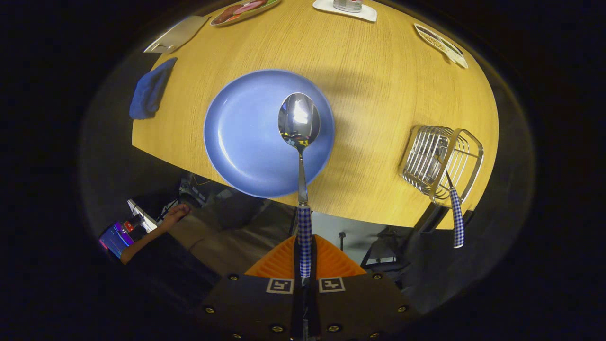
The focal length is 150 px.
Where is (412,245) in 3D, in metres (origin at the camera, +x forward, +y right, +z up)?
(1.049, 0.985, -0.733)

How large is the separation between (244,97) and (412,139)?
0.877ft

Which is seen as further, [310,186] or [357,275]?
[310,186]

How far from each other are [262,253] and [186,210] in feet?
1.01

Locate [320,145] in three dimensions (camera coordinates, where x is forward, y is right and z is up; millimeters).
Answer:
(210, 19, 49)

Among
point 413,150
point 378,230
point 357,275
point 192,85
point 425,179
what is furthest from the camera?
point 378,230

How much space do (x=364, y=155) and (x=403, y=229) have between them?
53.59 inches

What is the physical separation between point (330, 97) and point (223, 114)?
172 millimetres

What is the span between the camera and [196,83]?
0.20 meters

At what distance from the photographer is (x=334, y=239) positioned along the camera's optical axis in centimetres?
125.3

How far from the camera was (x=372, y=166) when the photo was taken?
0.745ft

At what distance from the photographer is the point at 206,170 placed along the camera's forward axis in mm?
268

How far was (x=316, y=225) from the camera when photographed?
1.22m

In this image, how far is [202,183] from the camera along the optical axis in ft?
2.51

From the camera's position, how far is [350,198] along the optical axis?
0.824 ft

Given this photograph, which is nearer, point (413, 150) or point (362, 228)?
point (413, 150)

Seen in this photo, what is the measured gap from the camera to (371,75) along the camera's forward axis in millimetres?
174

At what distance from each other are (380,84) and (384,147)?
0.12m

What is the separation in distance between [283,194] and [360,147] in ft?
0.46

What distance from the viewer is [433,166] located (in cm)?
13.6

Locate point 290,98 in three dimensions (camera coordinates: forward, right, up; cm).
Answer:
(13.8, -1.5, 9.0)

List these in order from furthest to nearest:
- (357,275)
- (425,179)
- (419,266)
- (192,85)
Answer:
(419,266) > (192,85) > (425,179) > (357,275)

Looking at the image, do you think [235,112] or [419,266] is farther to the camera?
[419,266]
